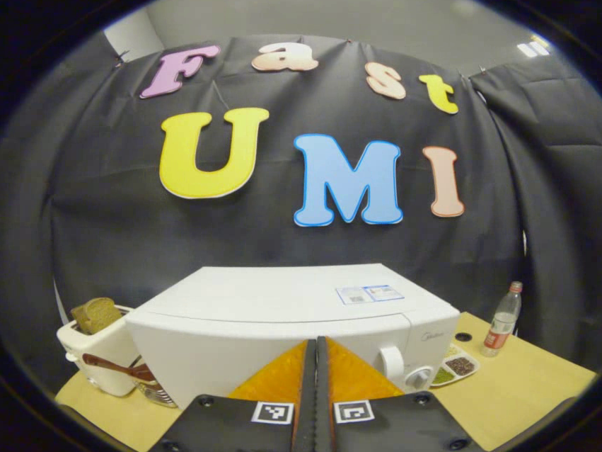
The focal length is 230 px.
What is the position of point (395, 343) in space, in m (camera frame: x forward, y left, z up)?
(0.204, -0.104, -0.149)

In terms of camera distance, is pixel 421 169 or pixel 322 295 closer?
pixel 322 295

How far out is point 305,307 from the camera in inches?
10.37

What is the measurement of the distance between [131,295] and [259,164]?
61.8 cm

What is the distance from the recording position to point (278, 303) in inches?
10.96

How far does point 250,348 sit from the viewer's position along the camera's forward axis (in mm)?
193

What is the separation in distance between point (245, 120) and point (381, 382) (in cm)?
73.8

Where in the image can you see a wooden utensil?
(112, 365)

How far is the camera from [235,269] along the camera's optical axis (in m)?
0.462

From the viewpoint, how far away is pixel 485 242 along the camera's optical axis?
0.685 meters

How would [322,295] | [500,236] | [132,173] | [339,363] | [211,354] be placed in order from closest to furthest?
[339,363]
[211,354]
[322,295]
[132,173]
[500,236]

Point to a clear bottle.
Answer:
[501, 322]

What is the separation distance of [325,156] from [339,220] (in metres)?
0.224

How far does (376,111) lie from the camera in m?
0.687

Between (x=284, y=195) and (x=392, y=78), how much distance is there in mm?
753

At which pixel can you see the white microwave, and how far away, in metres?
(286,312), 0.249 metres

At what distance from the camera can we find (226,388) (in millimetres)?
199

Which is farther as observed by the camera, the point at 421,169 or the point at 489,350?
the point at 421,169

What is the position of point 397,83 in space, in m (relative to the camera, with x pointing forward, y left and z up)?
(0.710, -0.389, 0.692)

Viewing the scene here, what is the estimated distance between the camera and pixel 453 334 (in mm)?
210
